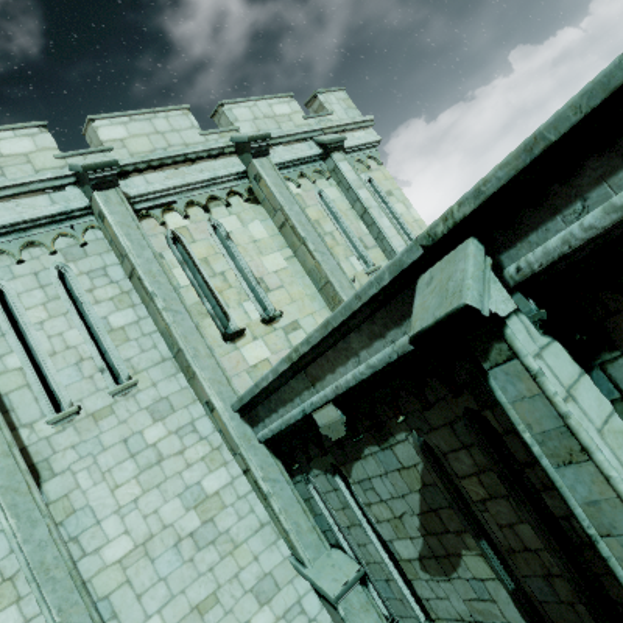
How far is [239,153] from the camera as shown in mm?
11496

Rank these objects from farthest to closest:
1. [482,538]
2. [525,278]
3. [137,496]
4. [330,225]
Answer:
[330,225] → [137,496] → [482,538] → [525,278]

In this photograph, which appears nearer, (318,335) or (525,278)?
(525,278)

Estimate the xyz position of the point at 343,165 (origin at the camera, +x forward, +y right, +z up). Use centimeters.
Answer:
(1299, 85, 388)

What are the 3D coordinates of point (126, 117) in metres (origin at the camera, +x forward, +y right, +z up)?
(10.62, -3.96, 4.20)

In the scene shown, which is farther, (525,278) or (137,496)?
(137,496)

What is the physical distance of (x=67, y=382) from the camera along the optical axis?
26.7ft

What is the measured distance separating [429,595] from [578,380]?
14.6 ft

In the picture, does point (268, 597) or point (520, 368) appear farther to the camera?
point (268, 597)

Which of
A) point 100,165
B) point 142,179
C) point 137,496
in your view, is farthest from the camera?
point 142,179

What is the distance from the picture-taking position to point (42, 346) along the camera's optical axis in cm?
818

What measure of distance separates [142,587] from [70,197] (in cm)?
668

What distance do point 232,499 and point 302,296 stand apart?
14.6ft

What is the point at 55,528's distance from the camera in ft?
22.3

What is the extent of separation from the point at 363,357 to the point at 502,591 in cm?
309

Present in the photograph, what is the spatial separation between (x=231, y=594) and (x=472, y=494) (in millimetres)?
4252

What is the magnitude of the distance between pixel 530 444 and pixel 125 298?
289 inches

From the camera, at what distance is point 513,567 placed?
5.51m

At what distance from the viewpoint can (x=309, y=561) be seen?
26.4 ft

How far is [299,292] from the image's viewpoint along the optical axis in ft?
36.1

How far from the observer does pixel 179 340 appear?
28.3 ft

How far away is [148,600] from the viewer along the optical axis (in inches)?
285

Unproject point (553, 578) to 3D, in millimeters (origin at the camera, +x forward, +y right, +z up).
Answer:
(5152, 2466, -2700)
